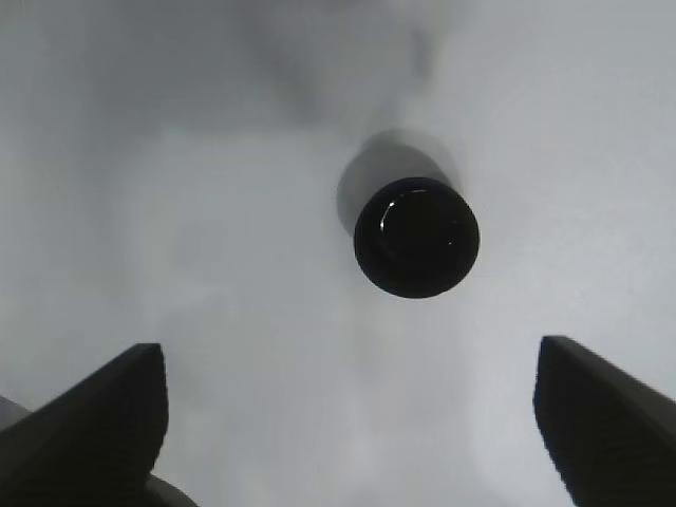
The distance between the lens and the teacup located at (415,236) is 0.248 m.
From the camera's viewpoint, the farther of the spot at (90,263) and the spot at (33,429) is the spot at (90,263).
The estimated distance from the spot at (33,429) to the spot at (607,402) is 0.094 m.
Relative to the camera, the spot at (607,402) sits at a depth of 0.091 m.
distance from the teacup located at (415,236) to the spot at (133,114) is roughly 0.155 m
